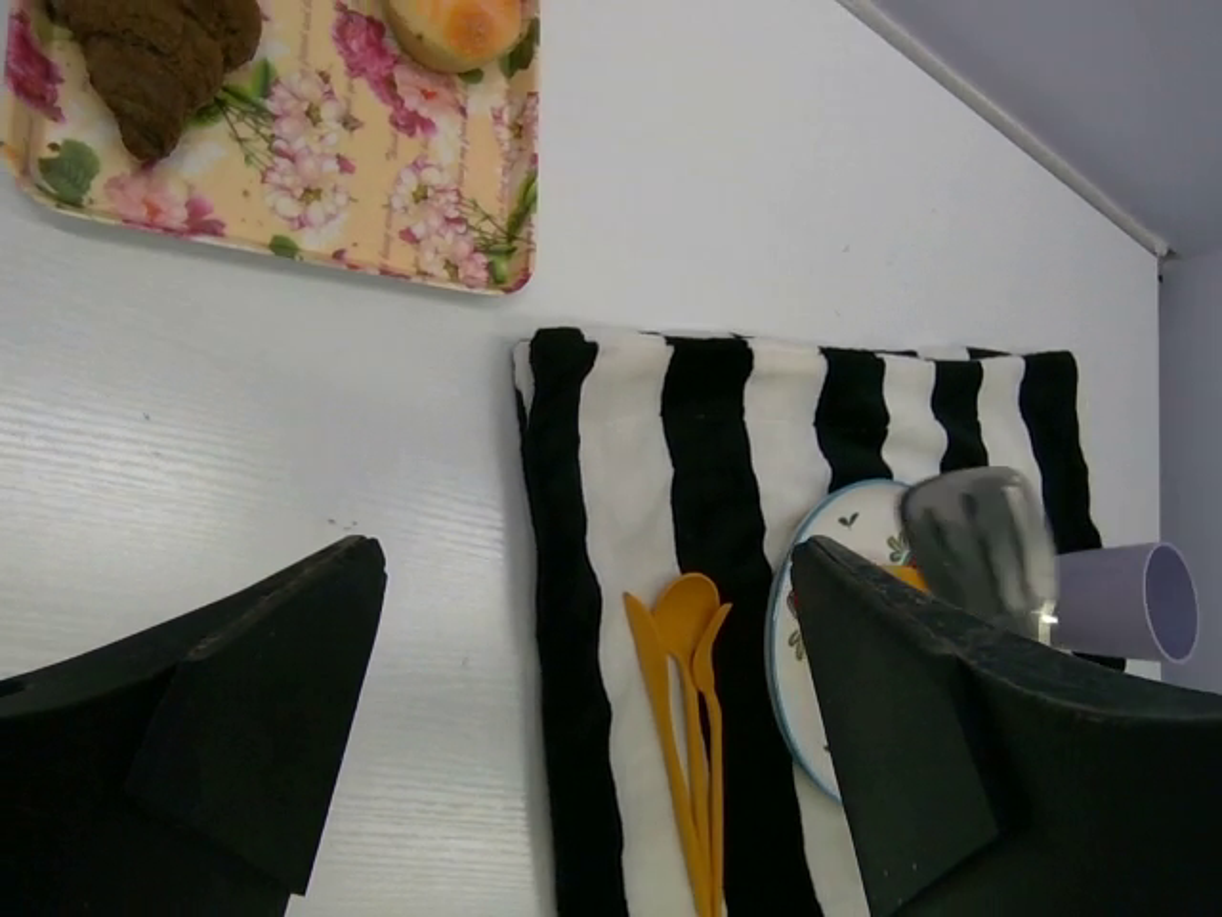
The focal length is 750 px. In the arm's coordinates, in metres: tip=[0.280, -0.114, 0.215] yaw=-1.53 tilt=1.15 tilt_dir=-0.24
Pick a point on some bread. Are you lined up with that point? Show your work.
Bread: pixel (451, 37)
Where the gripper would land, going straight down: (357, 582)
Error right in the picture ≈ 0.020 m
Error up in the picture ≈ 0.249 m
Picture right, in the arm's axes = (cos(yaw), sin(yaw)) = (cos(-1.53), sin(-1.53)) = (0.041, -0.999)
Picture up, in the arm's axes = (-sin(yaw), cos(yaw)) = (0.999, 0.041)
Move = error right × picture right + error up × picture up = 0.020 × (0.041, -0.999) + 0.249 × (0.999, 0.041) = (0.250, -0.010) m
Goal = tip + move = (0.280, -0.114) + (0.250, -0.010) = (0.530, -0.124) m
Length of the move = √(0.250² + (-0.010)²) = 0.250 m
Lined up (within 0.02 m)? 0.250 ≥ 0.02, so no
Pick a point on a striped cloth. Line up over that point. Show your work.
Striped cloth: pixel (680, 453)
Where the gripper would land, going straight down: (357, 582)
Error right in the picture ≈ 0.168 m
Error up in the picture ≈ 0.072 m
Picture right, in the arm's axes = (cos(yaw), sin(yaw)) = (cos(-1.53), sin(-1.53)) = (0.041, -0.999)
Picture up, in the arm's axes = (-sin(yaw), cos(yaw)) = (0.999, 0.041)
Move = error right × picture right + error up × picture up = 0.168 × (0.041, -0.999) + 0.072 × (0.999, 0.041) = (0.079, -0.165) m
Goal = tip + move = (0.280, -0.114) + (0.079, -0.165) = (0.359, -0.279) m
Length of the move = √(0.079² + (-0.165)²) = 0.183 m
Lined up before moving (within 0.02 m)? 0.183 ≥ 0.02, so no
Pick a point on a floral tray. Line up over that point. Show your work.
Floral tray: pixel (337, 153)
Where the gripper would land, going straight down: (357, 582)
Error right in the picture ≈ -0.022 m
Error up in the picture ≈ 0.194 m
Picture right, in the arm's axes = (cos(yaw), sin(yaw)) = (cos(-1.53), sin(-1.53)) = (0.041, -0.999)
Picture up, in the arm's axes = (-sin(yaw), cos(yaw)) = (0.999, 0.041)
Move = error right × picture right + error up × picture up = -0.022 × (0.041, -0.999) + 0.194 × (0.999, 0.041) = (0.193, 0.030) m
Goal = tip + move = (0.280, -0.114) + (0.193, 0.030) = (0.473, -0.084) m
Length of the move = √(0.193² + 0.030²) = 0.195 m
Lined up before moving (within 0.02 m)? 0.195 ≥ 0.02, so no
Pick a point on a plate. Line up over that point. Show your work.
Plate: pixel (860, 516)
Where the gripper would land, going straight down: (357, 582)
Error right in the picture ≈ 0.305 m
Error up in the picture ≈ 0.044 m
Picture right, in the arm's axes = (cos(yaw), sin(yaw)) = (cos(-1.53), sin(-1.53)) = (0.041, -0.999)
Picture up, in the arm's axes = (-sin(yaw), cos(yaw)) = (0.999, 0.041)
Move = error right × picture right + error up × picture up = 0.305 × (0.041, -0.999) + 0.044 × (0.999, 0.041) = (0.056, -0.303) m
Goal = tip + move = (0.280, -0.114) + (0.056, -0.303) = (0.336, -0.417) m
Length of the move = √(0.056² + (-0.303)²) = 0.308 m
Lined up before moving (within 0.02 m)? 0.308 ≥ 0.02, so no
